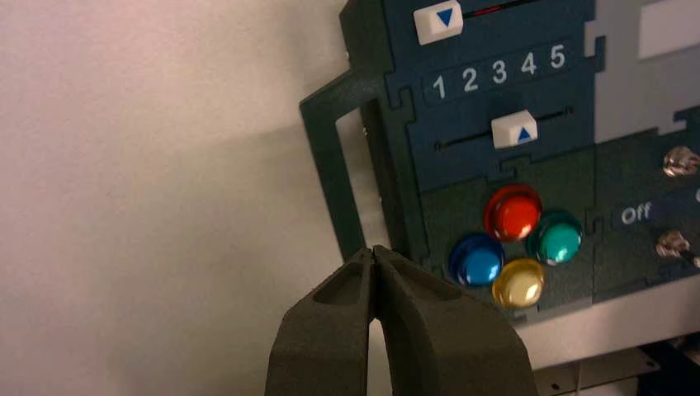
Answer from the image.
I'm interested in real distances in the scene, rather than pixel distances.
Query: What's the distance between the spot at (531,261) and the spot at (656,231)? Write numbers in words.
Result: eighty-three millimetres
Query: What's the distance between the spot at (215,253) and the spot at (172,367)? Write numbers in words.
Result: one hundred seventeen millimetres
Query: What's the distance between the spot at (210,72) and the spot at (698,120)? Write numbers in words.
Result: two hundred eighty-six millimetres
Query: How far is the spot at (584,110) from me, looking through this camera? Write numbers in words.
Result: one hundred eighty-two millimetres
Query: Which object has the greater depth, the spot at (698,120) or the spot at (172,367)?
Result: the spot at (172,367)
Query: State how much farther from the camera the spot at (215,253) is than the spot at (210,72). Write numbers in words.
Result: forty-two millimetres
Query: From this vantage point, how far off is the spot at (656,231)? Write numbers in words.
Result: two hundred fifteen millimetres
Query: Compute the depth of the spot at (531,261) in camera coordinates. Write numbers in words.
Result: two hundred seven millimetres
